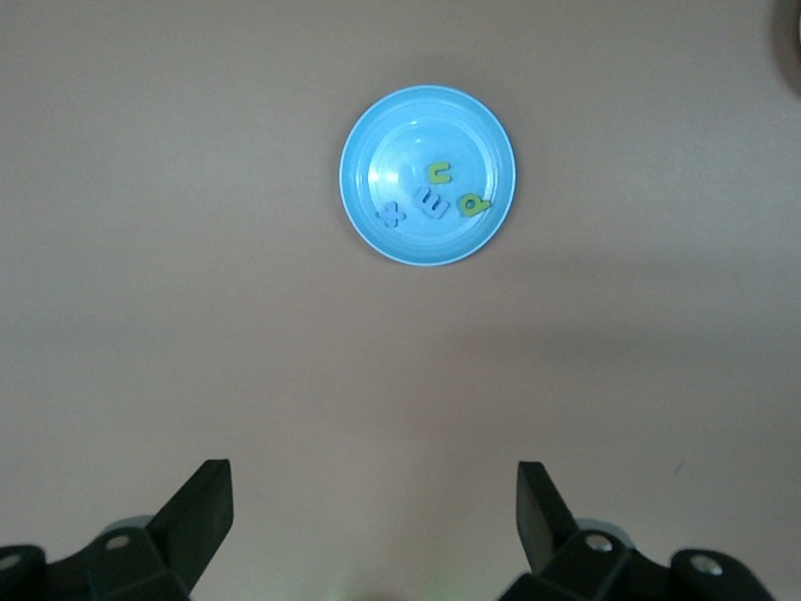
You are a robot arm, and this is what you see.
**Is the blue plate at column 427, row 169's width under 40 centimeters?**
Yes.

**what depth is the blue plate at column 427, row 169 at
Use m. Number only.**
0.568

